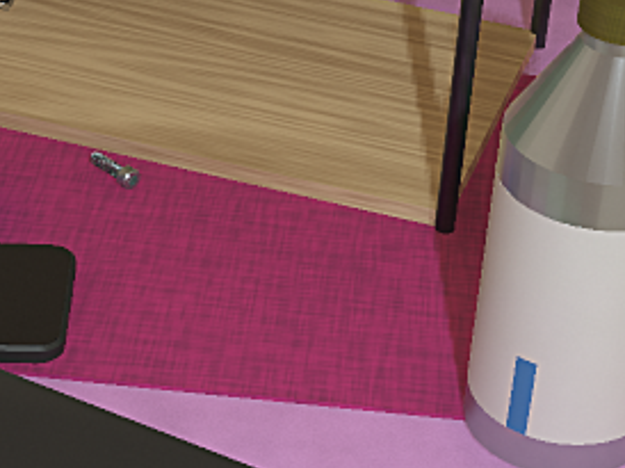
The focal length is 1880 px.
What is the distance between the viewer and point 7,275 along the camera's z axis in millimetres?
732

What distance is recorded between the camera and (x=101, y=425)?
26.05 inches

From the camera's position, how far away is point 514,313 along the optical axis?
63.8 cm

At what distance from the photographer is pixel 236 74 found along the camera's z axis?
2.891ft

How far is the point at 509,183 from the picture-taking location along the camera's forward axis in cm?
62.1

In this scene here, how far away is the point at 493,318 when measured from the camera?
64.8 cm
